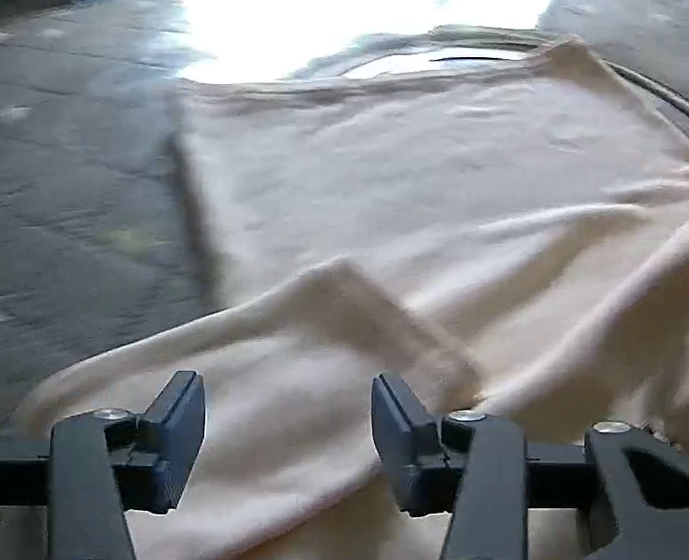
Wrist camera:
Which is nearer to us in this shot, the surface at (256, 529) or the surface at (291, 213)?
surface at (256, 529)
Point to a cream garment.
(463, 223)
